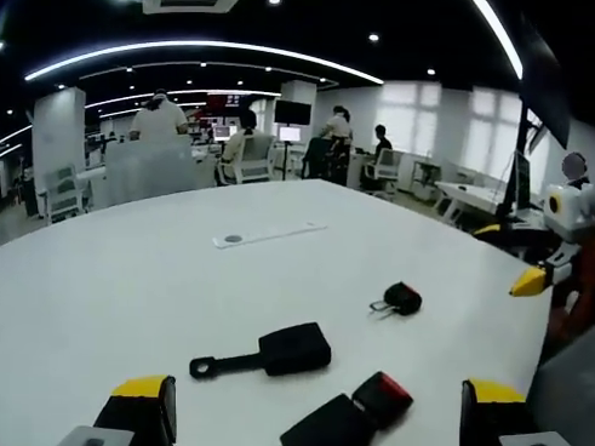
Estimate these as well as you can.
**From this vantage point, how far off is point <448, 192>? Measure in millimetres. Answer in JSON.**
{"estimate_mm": 2017}

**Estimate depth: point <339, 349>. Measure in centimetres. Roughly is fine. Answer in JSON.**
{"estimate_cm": 29}

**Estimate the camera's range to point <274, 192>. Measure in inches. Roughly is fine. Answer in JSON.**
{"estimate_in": 41}

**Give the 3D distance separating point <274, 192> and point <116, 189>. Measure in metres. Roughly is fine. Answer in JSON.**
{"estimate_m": 0.75}

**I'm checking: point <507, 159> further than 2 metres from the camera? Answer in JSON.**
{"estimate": true}

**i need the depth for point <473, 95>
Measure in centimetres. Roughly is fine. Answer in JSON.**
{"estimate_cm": 351}

